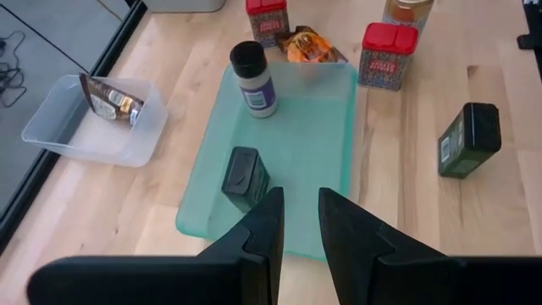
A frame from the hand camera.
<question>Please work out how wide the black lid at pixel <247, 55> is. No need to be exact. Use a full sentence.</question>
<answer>To grasp the black lid at pixel <247, 55>, the gripper must open about 4 cm.</answer>
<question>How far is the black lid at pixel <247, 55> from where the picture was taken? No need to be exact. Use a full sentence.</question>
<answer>In camera coordinates, the black lid at pixel <247, 55> has a depth of 34 cm.</answer>
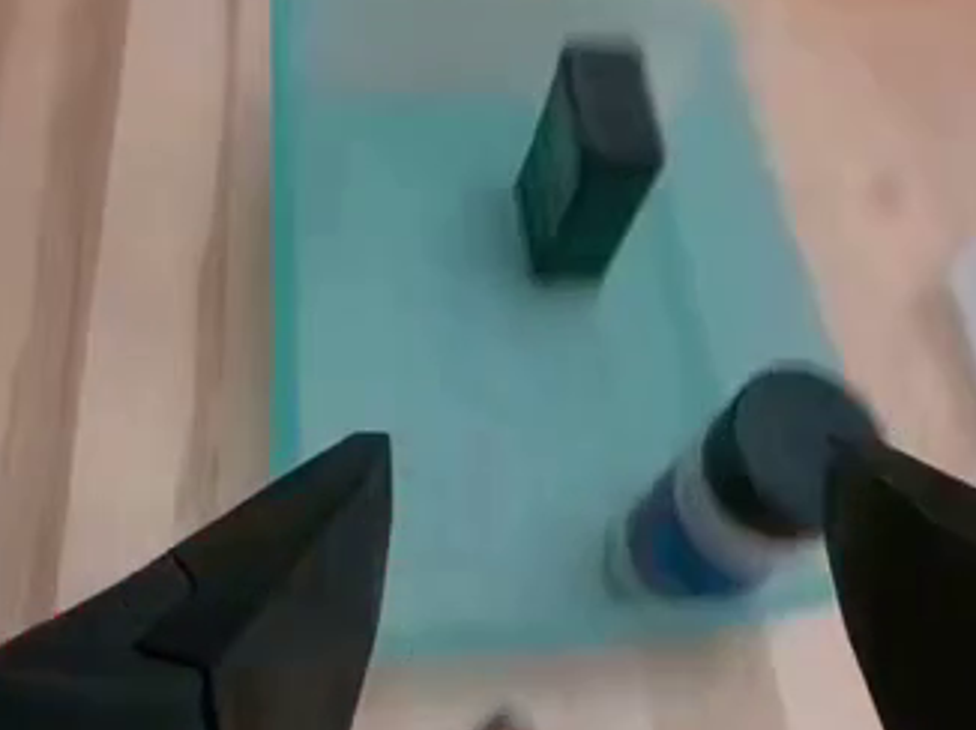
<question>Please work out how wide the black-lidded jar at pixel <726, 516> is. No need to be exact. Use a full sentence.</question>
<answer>To grasp the black-lidded jar at pixel <726, 516>, the gripper must open about 4 cm.</answer>
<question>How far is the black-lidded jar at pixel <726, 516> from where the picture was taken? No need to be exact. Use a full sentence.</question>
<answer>In camera coordinates, the black-lidded jar at pixel <726, 516> has a depth of 26 cm.</answer>
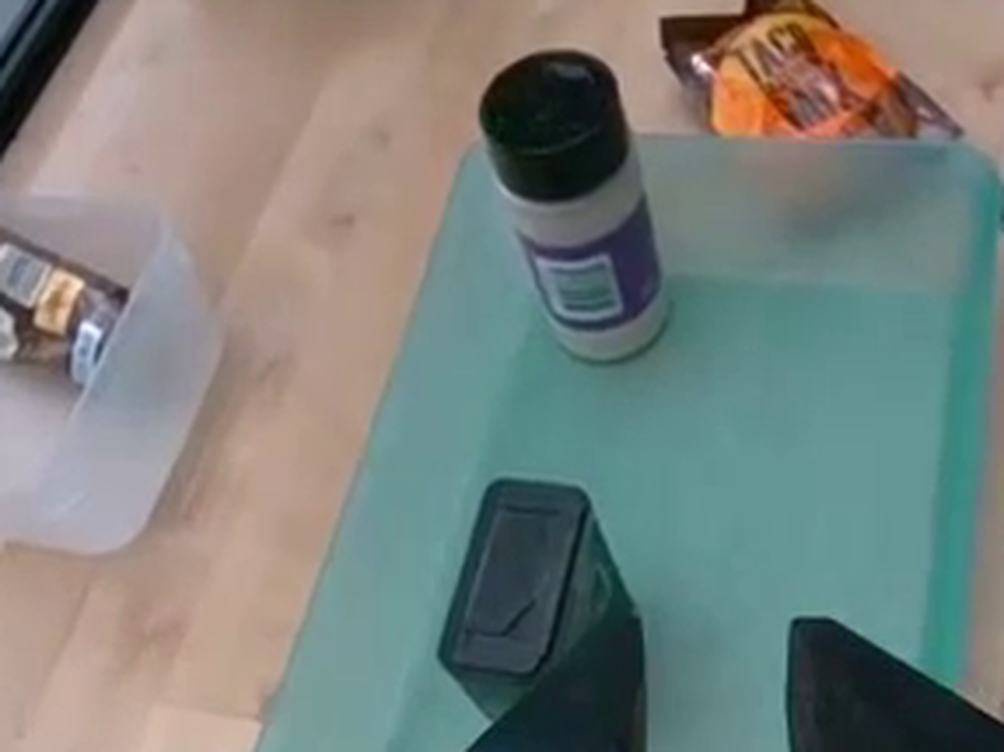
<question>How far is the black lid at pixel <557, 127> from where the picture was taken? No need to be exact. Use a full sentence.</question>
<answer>In camera coordinates, the black lid at pixel <557, 127> has a depth of 34 cm.</answer>
